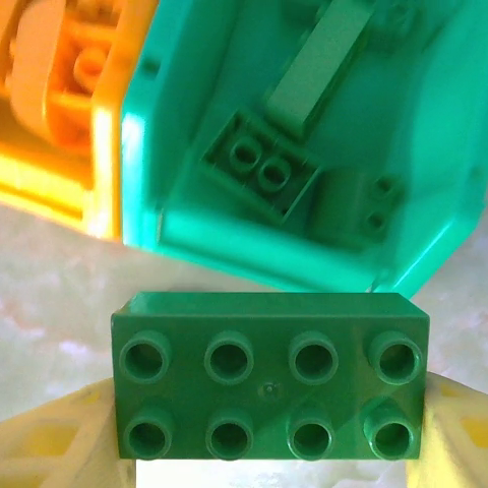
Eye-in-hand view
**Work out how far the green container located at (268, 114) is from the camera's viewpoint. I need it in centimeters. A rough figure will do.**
About 18 centimeters.

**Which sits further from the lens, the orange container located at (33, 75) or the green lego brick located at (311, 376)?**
The orange container, it's more distant.

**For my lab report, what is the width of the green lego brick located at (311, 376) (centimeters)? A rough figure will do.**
It measures about 3 centimeters.

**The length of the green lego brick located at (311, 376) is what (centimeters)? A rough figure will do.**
6 centimeters, roughly.

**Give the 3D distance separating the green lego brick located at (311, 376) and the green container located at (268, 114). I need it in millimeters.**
Around 131 millimeters, point to point.

